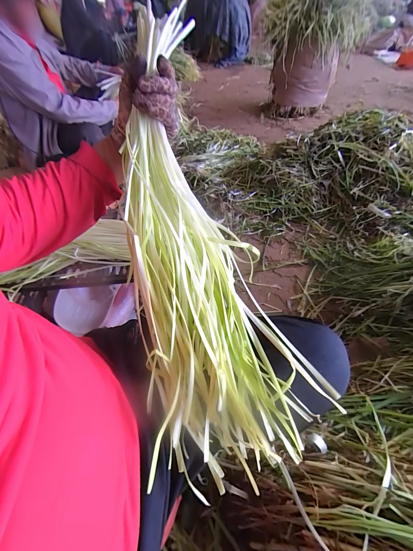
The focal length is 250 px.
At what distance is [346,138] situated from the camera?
1283mm

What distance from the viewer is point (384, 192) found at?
1.21 m

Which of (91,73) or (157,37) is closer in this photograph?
(157,37)

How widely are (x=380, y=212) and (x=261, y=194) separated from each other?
0.55 meters

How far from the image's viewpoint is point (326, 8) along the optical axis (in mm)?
1804

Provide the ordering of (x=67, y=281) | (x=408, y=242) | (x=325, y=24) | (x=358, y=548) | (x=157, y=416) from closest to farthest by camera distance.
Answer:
(x=157, y=416)
(x=358, y=548)
(x=67, y=281)
(x=408, y=242)
(x=325, y=24)

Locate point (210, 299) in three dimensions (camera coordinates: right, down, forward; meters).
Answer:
(0.005, 0.031, 0.317)

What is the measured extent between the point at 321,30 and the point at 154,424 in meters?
2.79

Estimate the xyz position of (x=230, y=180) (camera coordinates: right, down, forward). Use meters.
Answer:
(0.136, -0.552, 1.444)

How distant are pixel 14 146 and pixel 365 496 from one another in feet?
8.41

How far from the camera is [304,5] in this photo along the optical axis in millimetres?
1756

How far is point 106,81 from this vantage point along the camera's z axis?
4.914 ft

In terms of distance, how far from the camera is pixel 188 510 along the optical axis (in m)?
0.44

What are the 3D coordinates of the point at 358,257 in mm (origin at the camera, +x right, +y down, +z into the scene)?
(617, -75, 1028)

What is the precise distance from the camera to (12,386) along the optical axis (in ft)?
0.55

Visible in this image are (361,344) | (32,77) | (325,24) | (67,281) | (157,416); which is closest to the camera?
(157,416)

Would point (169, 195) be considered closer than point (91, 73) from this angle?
Yes

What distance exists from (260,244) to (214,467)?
3.231 ft

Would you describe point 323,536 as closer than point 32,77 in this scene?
Yes

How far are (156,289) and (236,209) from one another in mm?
1006

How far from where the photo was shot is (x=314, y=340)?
30.4 cm

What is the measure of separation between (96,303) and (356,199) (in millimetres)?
1267

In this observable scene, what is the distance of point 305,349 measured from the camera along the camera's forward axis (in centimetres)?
29.4
